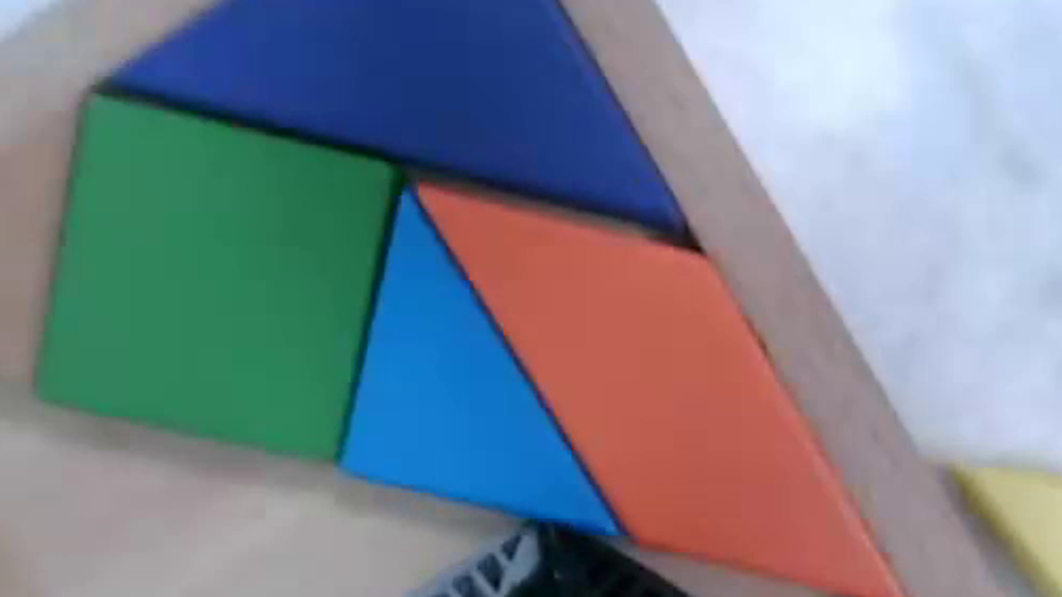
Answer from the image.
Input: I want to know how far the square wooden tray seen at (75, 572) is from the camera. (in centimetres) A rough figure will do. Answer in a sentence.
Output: Relative to the camera, the square wooden tray seen at (75, 572) sits at a depth of 12 centimetres.
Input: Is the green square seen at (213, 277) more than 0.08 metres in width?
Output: no
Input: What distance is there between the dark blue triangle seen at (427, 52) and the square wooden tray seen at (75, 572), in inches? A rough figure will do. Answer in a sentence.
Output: The square wooden tray seen at (75, 572) lies at a distance from the dark blue triangle seen at (427, 52) of about 3 inches.
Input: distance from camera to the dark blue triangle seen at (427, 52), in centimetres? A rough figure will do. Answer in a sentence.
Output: The dark blue triangle seen at (427, 52) sits 11 centimetres from the camera.
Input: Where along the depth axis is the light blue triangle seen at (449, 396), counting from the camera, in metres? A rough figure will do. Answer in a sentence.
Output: The light blue triangle seen at (449, 396) sits 0.12 metres from the camera.
